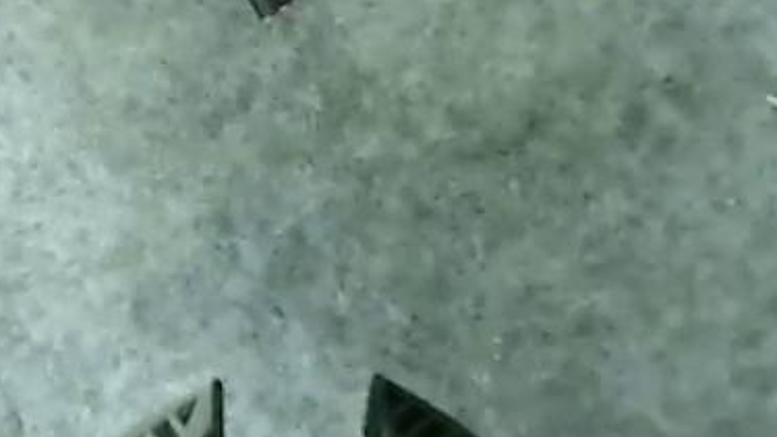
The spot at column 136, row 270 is 0.0 cm above the floor.
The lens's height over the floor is 13.4 cm.
